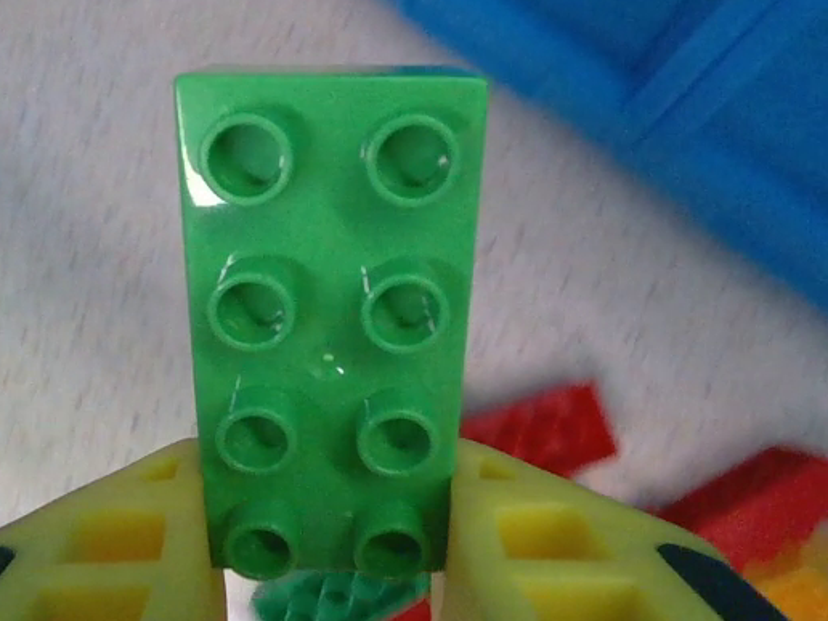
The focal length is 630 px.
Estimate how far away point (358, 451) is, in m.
0.077
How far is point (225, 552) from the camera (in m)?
0.061
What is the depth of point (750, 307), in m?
0.276
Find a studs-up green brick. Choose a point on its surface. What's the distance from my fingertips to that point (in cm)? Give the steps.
Where the fingertips would meet: at (331, 478), depth ≈ 9.3 cm
Studs-up green brick: at (331, 183), depth ≈ 6.8 cm
Ahead = object depth − fingertip depth = 6.8 − 9.3 = -2.5 cm
Right of the fingertips ≈ 0.0 cm
Down from the fingertips ≈ -4.1 cm
Total distance = √(ahead² + right² + down²) = √((-2.5)² + 0.0² + (-4.1)²) = 4.8 cm
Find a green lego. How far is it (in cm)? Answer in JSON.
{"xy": [304, 599], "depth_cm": 24.6}
